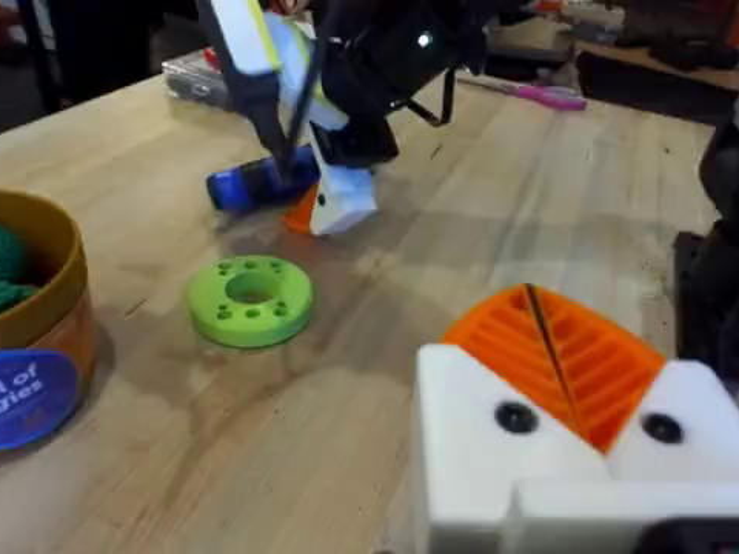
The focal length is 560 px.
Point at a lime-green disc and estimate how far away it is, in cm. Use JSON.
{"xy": [250, 293], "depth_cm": 42.6}
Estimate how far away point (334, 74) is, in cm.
38.5
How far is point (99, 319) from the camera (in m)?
0.396
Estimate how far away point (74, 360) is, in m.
0.309
